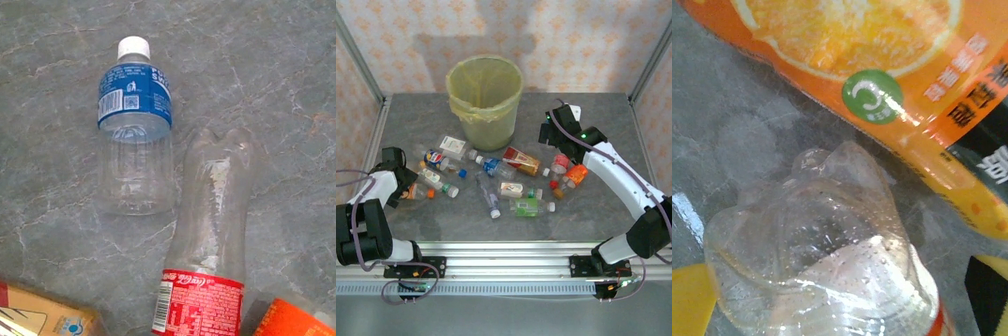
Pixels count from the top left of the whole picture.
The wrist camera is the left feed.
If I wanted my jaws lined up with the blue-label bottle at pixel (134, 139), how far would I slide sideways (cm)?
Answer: 1.6 cm left.
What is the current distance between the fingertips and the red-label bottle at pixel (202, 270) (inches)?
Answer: 6.4 in.
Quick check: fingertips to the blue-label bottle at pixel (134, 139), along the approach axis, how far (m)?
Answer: 0.204 m.
